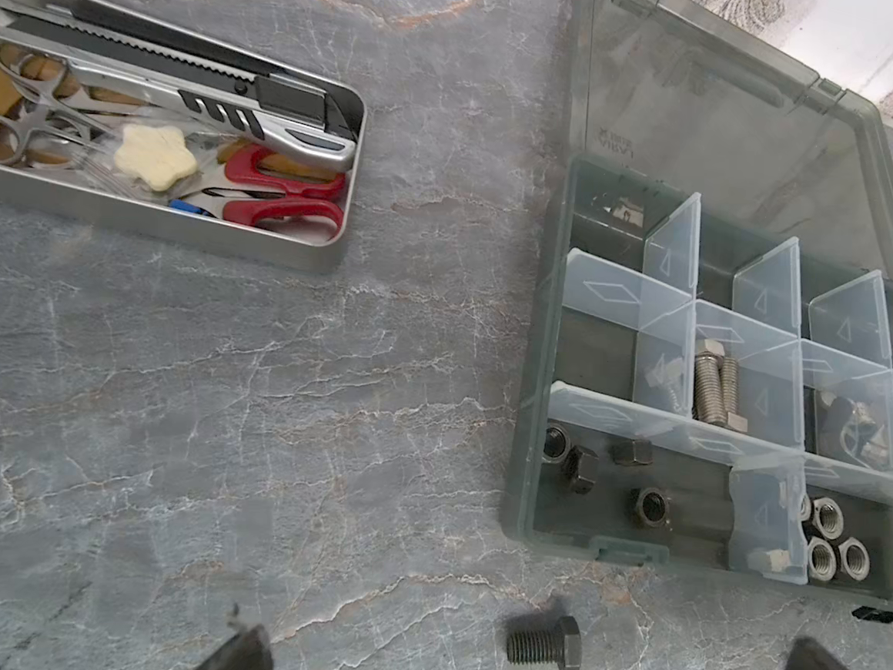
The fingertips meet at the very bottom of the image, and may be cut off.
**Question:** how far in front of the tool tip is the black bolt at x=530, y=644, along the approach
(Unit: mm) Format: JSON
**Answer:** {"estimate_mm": 98}

